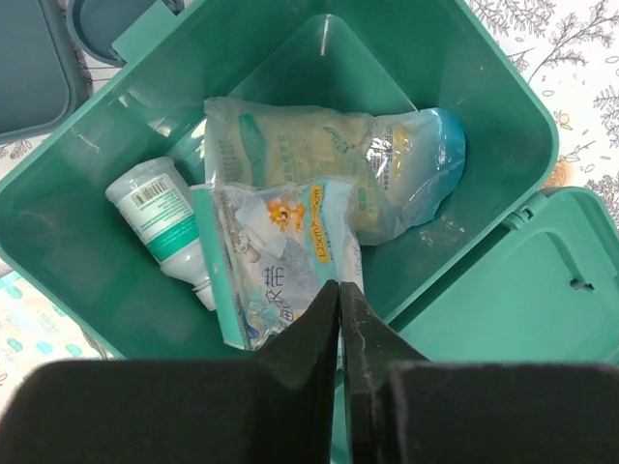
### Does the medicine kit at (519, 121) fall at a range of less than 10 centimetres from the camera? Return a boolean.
false

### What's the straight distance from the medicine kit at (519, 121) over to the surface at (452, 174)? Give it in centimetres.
around 6.9 centimetres

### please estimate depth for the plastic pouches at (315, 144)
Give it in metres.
around 0.247 metres

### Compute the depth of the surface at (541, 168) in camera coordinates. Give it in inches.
around 7.3 inches

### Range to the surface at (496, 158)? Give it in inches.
around 9.0 inches

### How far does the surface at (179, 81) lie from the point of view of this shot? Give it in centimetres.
around 21.7 centimetres

